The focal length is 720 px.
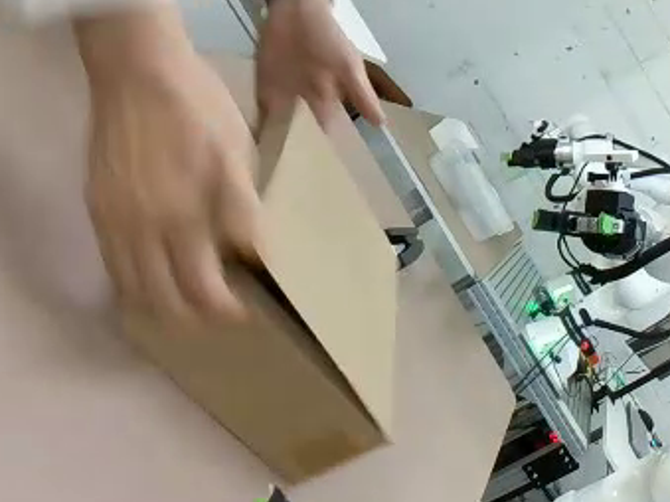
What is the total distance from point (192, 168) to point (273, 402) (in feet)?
0.541

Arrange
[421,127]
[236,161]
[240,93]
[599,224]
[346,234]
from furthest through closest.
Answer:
[421,127] → [599,224] → [240,93] → [346,234] → [236,161]

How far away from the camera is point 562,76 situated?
10.316 ft

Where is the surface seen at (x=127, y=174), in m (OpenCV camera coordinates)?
(-0.114, -0.042, 0.382)

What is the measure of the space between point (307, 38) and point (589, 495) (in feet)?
2.221

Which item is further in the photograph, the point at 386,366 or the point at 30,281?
the point at 386,366

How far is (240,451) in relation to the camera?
18.91 inches

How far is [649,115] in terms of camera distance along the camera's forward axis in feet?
9.971

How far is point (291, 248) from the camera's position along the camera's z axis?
47.0 cm

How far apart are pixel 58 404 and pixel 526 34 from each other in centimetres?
317.2

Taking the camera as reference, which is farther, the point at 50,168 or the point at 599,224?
the point at 599,224

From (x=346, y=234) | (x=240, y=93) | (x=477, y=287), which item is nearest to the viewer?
(x=346, y=234)

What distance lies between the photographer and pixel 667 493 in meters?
0.807

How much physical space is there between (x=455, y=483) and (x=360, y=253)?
29.7 cm

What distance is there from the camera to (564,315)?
2.177m

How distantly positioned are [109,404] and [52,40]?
0.316 meters

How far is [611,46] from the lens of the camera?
3.044 m

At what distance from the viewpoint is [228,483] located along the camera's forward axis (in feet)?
1.484

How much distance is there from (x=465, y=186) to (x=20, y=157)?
5.896 feet

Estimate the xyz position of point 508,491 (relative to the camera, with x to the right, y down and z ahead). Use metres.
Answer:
(0.537, 0.760, 2.126)

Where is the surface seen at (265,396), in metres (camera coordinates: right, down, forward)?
(-0.046, 0.093, 0.458)

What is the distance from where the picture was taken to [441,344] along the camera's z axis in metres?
0.920

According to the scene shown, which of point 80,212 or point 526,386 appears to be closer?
point 80,212
